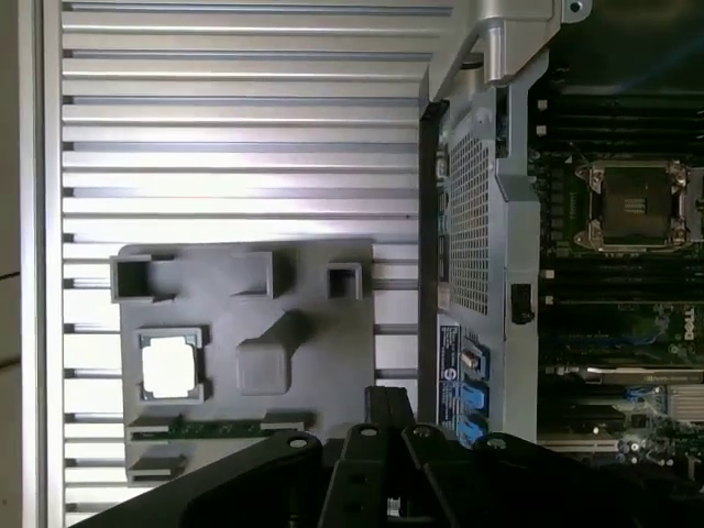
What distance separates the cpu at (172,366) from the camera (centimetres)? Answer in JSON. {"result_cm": 36}
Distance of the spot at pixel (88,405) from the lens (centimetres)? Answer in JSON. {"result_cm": 38}
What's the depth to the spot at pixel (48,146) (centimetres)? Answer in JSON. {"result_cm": 37}
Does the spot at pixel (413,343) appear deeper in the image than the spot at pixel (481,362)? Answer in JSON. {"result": true}
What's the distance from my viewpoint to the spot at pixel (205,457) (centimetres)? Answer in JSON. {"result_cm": 38}
